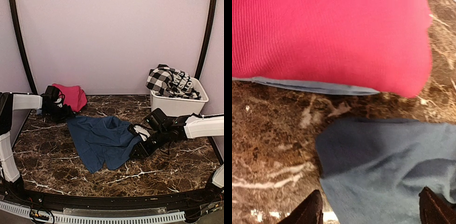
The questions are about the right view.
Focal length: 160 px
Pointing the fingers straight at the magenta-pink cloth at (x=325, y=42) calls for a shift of 2.2 centimetres to the left and 8.9 centimetres up.
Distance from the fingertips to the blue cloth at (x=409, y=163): 7.3 centimetres.
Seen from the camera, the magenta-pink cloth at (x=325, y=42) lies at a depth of 6.8 centimetres.
